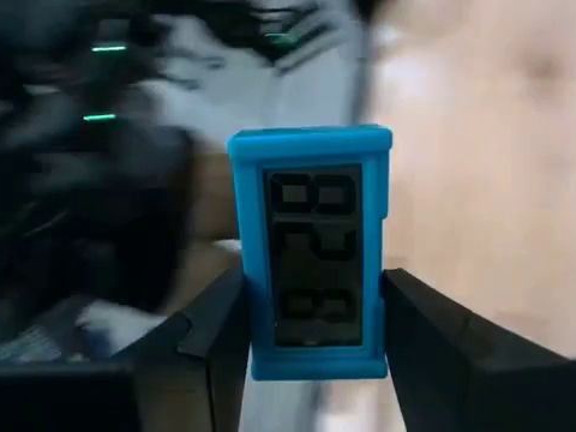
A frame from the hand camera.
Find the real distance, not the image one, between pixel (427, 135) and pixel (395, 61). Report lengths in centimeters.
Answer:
The distance is about 12.9 cm.
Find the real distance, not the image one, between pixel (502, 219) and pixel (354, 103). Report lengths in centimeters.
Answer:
The distance is about 27.3 cm.
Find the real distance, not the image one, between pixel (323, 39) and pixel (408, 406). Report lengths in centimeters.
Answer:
The distance is about 65.7 cm.
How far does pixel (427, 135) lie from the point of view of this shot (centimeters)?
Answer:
It's about 42.8 cm away.
